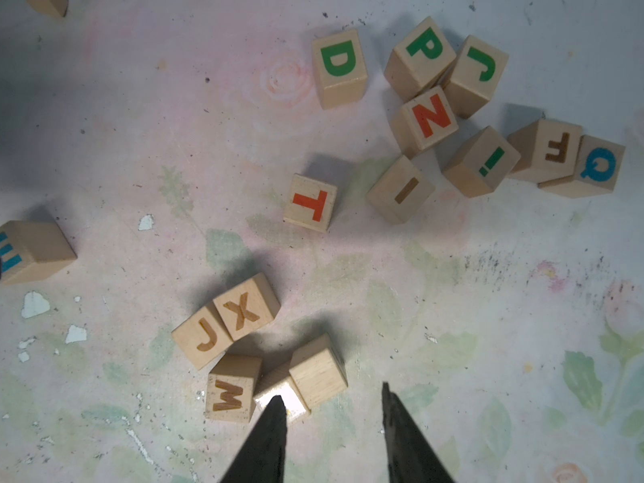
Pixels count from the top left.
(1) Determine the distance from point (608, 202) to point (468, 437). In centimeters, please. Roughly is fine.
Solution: Around 20 centimeters
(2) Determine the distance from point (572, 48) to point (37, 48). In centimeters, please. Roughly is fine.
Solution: Around 39 centimeters
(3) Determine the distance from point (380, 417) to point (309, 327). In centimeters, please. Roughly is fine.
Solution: Around 9 centimeters
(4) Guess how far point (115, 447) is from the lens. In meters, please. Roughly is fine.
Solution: Around 0.21 meters
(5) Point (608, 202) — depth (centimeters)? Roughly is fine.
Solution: Around 21 centimeters
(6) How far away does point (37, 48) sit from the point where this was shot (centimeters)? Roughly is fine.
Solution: Around 20 centimeters
